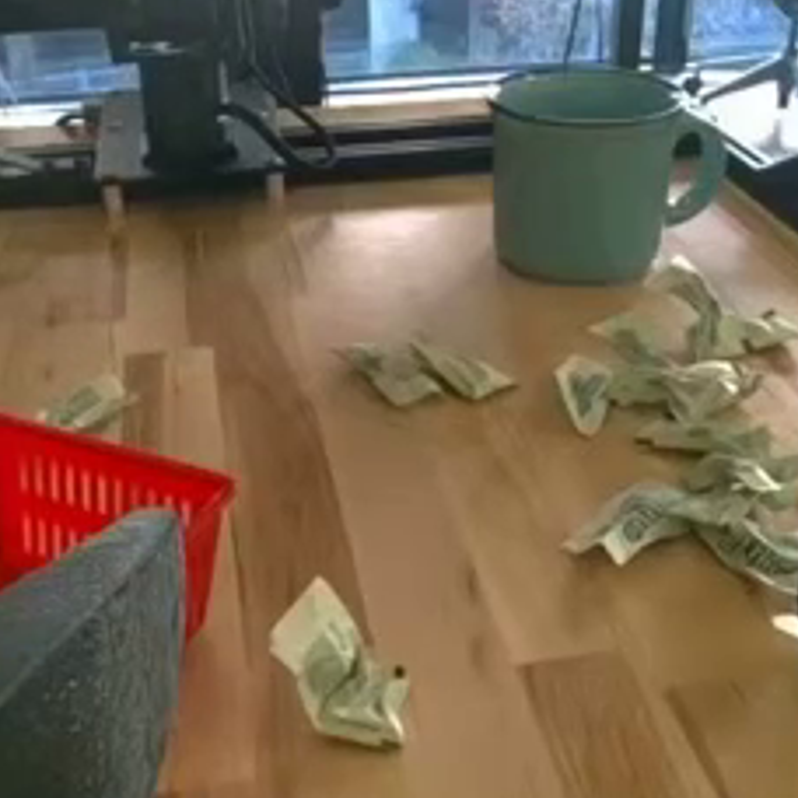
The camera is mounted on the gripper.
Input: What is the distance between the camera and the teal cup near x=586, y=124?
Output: Estimated at 60.2 cm.
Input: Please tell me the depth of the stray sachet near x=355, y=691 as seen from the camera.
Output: Somewhere near 37.6 cm.
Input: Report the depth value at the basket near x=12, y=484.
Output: Approximately 41.8 cm.
